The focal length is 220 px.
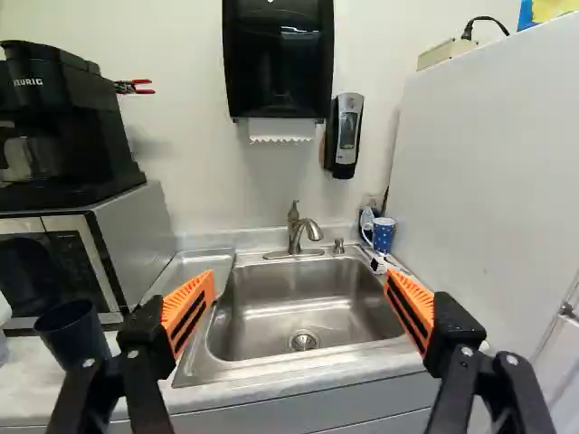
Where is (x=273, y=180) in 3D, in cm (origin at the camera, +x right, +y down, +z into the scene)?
(-10.0, -19.4, 89.7)

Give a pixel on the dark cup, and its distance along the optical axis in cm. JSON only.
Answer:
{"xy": [74, 332], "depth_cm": 36.9}

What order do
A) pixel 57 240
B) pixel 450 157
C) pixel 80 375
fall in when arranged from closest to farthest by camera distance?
pixel 80 375 < pixel 57 240 < pixel 450 157

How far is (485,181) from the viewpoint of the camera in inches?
19.78

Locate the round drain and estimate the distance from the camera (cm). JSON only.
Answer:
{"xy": [303, 340], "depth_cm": 78.4}

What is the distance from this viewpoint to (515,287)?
17.66 inches

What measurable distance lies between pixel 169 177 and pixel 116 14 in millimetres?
512

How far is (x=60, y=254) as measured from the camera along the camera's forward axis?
0.457 meters

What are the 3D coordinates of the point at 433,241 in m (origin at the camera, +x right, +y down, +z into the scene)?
(0.436, 0.048, 0.688)

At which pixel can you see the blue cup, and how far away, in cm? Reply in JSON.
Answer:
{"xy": [383, 236], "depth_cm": 87.1}

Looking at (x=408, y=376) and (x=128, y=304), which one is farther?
(x=128, y=304)

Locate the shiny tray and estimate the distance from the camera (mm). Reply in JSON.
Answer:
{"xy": [195, 265], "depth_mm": 854}

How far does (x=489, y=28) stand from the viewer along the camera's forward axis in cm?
77.0

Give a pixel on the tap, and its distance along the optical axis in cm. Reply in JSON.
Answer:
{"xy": [294, 237], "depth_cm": 85.5}

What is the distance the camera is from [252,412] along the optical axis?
0.452 metres

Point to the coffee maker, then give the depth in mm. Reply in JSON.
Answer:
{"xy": [68, 118], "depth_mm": 496}

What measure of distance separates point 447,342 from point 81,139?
784mm

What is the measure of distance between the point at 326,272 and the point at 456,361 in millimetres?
815

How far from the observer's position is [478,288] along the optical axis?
0.539 m

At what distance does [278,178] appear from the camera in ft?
2.944

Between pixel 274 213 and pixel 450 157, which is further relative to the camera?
pixel 274 213

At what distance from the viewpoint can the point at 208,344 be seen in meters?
0.527

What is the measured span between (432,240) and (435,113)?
390mm
